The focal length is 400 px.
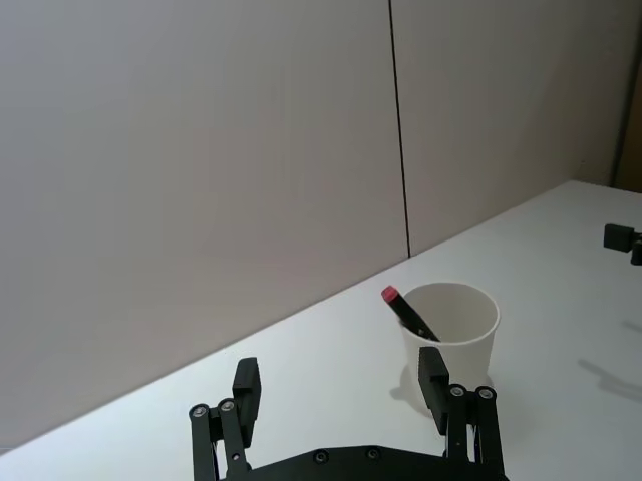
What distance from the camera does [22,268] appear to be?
36.9 cm

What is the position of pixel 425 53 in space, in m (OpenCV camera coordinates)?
(0.138, -0.242, 0.526)

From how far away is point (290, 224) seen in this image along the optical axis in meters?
0.51

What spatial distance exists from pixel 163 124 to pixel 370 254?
336 millimetres

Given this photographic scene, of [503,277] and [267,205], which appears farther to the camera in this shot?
[503,277]

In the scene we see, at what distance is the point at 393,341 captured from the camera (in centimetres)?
48.0

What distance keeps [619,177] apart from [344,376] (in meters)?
0.79

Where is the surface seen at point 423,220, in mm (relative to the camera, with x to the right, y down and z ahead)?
(161, -22, 628)

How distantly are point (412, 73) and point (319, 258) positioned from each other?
0.912ft

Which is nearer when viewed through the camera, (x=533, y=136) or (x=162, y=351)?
(x=162, y=351)

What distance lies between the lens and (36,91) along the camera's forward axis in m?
0.33

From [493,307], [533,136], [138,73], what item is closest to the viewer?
[493,307]

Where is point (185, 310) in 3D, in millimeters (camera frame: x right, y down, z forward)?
(-164, 90, 469)

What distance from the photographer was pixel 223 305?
49.3 cm

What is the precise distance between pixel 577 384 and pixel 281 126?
1.355 feet

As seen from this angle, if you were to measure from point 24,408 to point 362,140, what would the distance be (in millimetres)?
488

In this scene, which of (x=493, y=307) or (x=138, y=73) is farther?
(x=138, y=73)

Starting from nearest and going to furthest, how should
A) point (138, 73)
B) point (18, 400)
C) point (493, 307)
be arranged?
point (493, 307) → point (138, 73) → point (18, 400)

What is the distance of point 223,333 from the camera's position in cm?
50.6

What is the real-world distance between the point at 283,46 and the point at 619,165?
0.80 metres

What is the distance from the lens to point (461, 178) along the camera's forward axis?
0.64m

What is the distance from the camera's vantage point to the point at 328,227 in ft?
1.77

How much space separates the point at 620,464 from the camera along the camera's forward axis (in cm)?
32.2
